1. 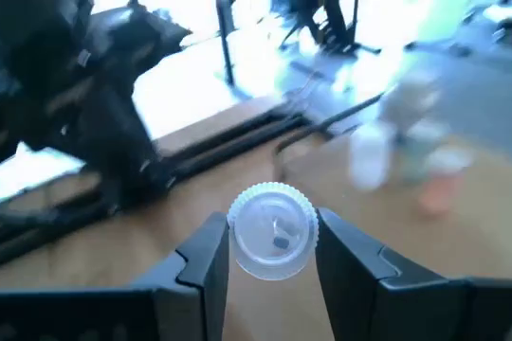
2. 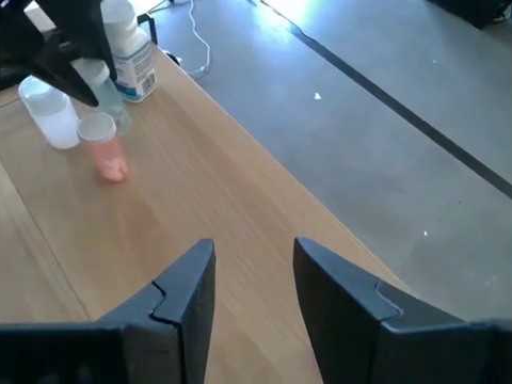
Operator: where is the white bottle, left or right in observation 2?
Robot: left
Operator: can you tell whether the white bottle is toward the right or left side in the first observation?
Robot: right
